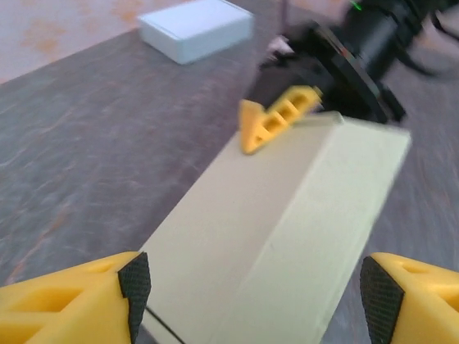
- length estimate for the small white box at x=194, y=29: 6.8 in
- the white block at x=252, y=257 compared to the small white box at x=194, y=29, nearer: the white block
